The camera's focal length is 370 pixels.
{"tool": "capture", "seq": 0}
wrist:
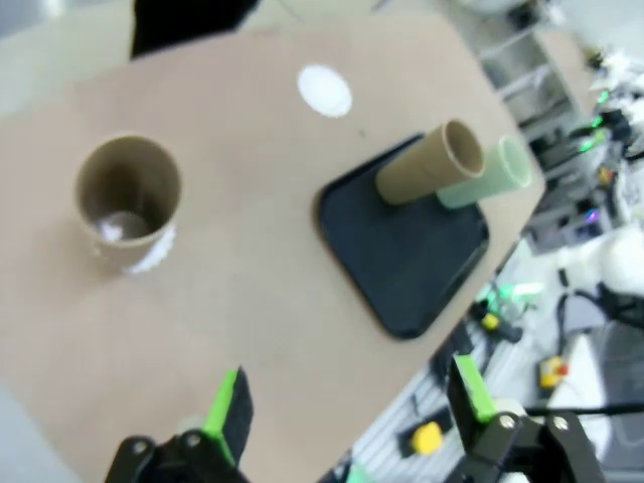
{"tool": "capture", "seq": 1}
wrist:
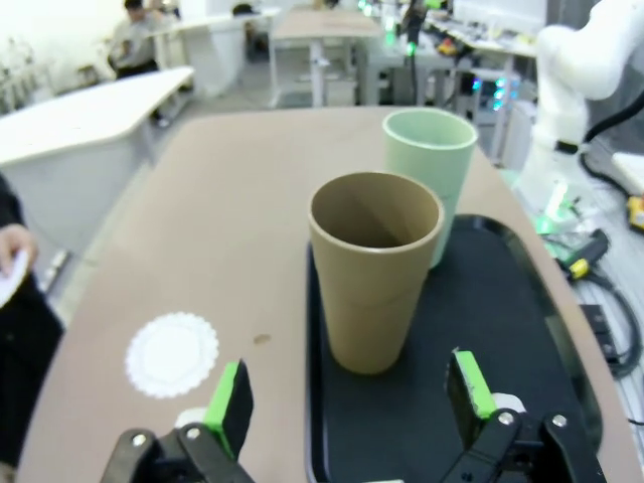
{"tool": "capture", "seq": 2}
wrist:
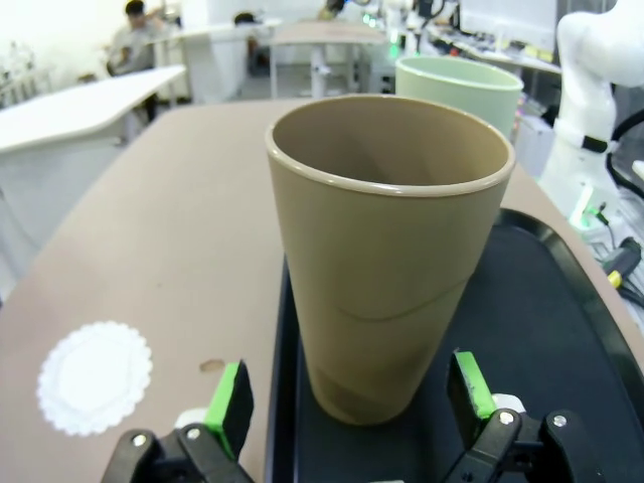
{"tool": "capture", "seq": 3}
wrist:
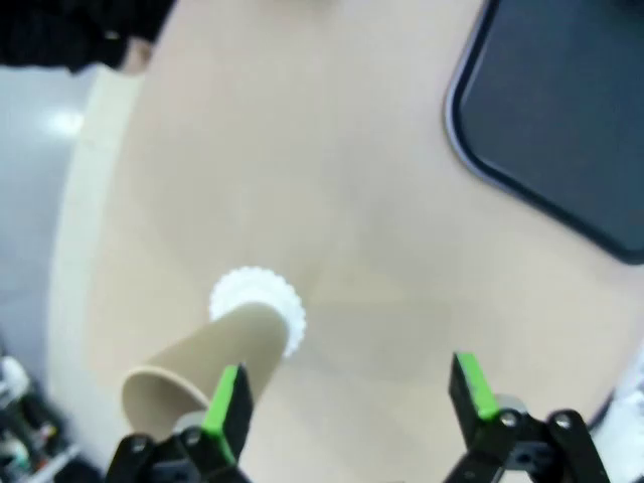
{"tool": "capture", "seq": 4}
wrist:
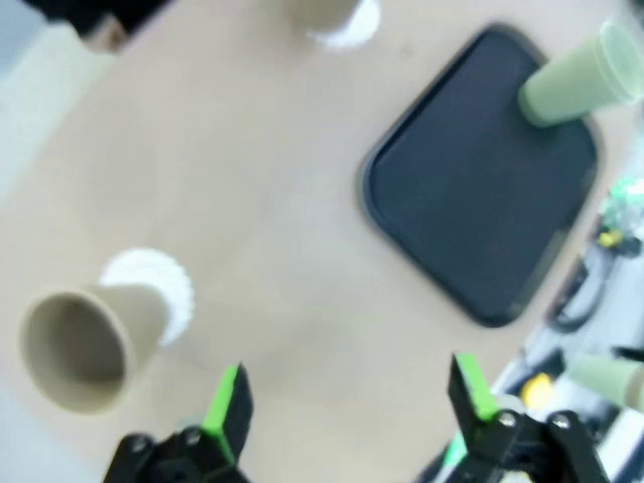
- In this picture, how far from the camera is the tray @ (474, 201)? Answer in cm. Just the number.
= 39.5
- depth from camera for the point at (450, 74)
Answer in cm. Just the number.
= 38.1
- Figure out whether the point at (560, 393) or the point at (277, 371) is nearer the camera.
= point at (277, 371)
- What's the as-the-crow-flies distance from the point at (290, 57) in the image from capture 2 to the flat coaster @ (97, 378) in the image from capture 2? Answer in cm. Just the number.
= 504.2
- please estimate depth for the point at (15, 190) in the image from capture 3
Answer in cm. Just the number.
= 155.5
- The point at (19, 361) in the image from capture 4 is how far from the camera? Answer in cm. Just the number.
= 31.0
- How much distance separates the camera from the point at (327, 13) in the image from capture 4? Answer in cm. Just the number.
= 30.6
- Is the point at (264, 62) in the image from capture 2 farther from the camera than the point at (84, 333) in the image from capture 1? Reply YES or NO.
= YES
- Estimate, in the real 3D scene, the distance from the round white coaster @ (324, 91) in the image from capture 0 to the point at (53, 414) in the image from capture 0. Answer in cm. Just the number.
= 58.8
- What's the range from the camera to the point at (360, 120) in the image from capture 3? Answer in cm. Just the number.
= 29.6
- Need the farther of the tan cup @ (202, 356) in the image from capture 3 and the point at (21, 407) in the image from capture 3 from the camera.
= point at (21, 407) in the image from capture 3
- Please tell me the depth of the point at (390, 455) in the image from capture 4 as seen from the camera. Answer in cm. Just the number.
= 38.4
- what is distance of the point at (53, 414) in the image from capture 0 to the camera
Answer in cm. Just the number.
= 28.8
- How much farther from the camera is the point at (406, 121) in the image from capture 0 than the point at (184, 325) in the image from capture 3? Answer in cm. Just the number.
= 27.0
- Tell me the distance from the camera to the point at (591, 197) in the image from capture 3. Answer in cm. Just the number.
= 26.1
